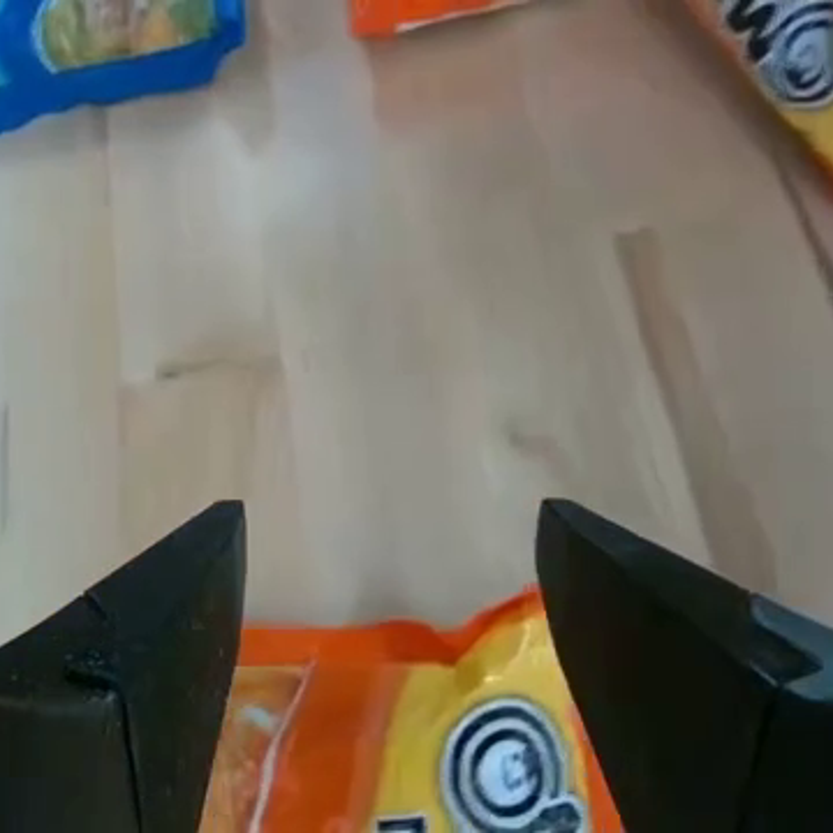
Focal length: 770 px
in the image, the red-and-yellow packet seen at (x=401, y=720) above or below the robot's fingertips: Below.
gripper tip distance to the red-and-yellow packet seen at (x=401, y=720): 4.7 cm.
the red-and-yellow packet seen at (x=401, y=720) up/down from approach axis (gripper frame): 4.4 cm down.
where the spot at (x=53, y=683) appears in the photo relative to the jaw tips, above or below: Below.
